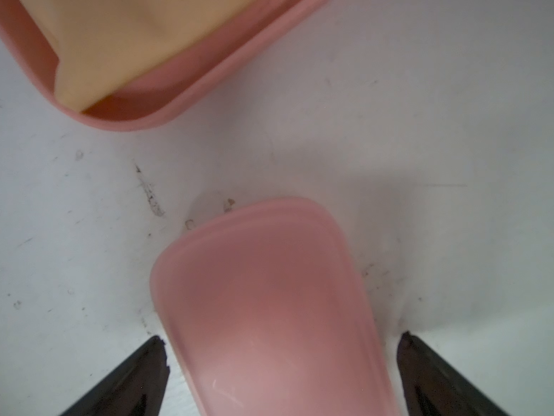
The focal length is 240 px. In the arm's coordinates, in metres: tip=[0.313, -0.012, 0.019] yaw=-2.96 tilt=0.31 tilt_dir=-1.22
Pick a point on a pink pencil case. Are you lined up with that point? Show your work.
Pink pencil case: at (193, 67)
Going straight down, the gripper lands at: (283, 337)
Offset right in the image: about -0.031 m
Offset up in the image: about 0.097 m
Image right, in the arm's axes = (cos(yaw), sin(yaw)) = (cos(-2.96), sin(-2.96)) = (-0.984, -0.181)
Image up, in the arm's axes = (-sin(yaw), cos(yaw)) = (0.181, -0.984)
Move = offset right * image right + offset up * image up = -0.031 * (-0.984, -0.181) + 0.097 * (0.181, -0.984) = (0.048, -0.090) m
Target = tip + move = (0.313, -0.012) + (0.048, -0.090) = (0.361, -0.102) m
Length of the move = sqrt(0.048^2 + (-0.090)^2) = 0.102 m
Lined up (within 0.02 m)? 0.102 >= 0.02, so no
